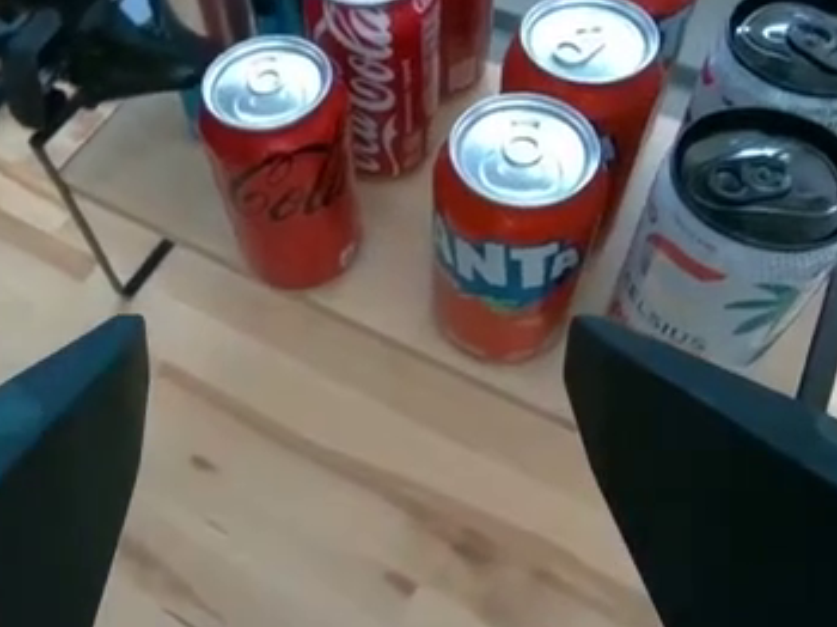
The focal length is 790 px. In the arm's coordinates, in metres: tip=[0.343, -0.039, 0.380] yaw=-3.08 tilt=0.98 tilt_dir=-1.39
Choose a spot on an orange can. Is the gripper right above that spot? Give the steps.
Orange can: pixel (510, 218)
Going straight down, the gripper lands: below the image
Offset right in the image ≈ 0.039 m
Offset up in the image ≈ 0.116 m
Image right, in the arm's axes = (cos(yaw), sin(yaw)) = (cos(-3.08), sin(-3.08)) = (-0.998, -0.062)
Image up, in the arm's axes = (-sin(yaw), cos(yaw)) = (0.062, -0.998)
Move = offset right × image right + offset up × image up = 0.039 × (-0.998, -0.062) + 0.116 × (0.062, -0.998) = (-0.032, -0.118) m
Goal = tip + move = (0.343, -0.039) + (-0.032, -0.118) = (0.311, -0.157) m
Distance to move = √((-0.032)² + (-0.118)²) = 0.122 m
Lined up (within 0.02 m)? 0.122 ≥ 0.02, so no
